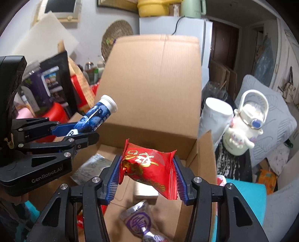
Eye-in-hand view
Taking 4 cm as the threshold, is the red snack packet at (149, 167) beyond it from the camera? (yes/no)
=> yes
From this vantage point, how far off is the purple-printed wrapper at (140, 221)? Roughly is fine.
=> approximately 13 cm
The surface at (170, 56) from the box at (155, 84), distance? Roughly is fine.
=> approximately 8 cm
